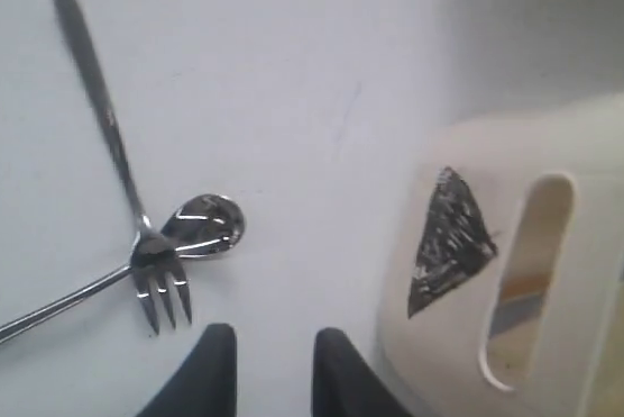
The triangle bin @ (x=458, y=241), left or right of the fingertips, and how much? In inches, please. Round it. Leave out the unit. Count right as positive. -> 3
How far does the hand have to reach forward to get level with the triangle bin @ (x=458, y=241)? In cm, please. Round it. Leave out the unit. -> 13
